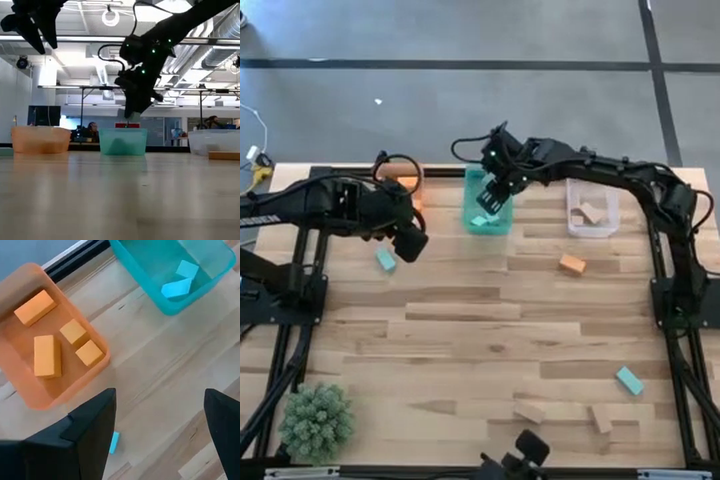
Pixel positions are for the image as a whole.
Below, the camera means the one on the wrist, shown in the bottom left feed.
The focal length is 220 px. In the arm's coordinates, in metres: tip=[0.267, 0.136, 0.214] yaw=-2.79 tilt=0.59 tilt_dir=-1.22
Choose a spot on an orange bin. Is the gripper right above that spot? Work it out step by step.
Orange bin: pixel (3, 300)
Spot straight below the gripper: (151, 409)
Offset right in the image ≈ -0.227 m
Offset up in the image ≈ 0.162 m
Image right, in the arm's axes = (cos(yaw), sin(yaw)) = (cos(-2.79), sin(-2.79)) = (-0.939, -0.344)
Image up, in the arm's axes = (-sin(yaw), cos(yaw)) = (0.344, -0.939)
Move = offset right × image right + offset up × image up = -0.227 × (-0.939, -0.344) + 0.162 × (0.344, -0.939) = (0.269, -0.074) m
New position = tip + move = (0.267, 0.136) + (0.269, -0.074) = (0.536, 0.062) m
Distance to move = √(0.269² + (-0.074)²) = 0.279 m
Lined up (within 0.02 m)? 0.279 ≥ 0.02, so no
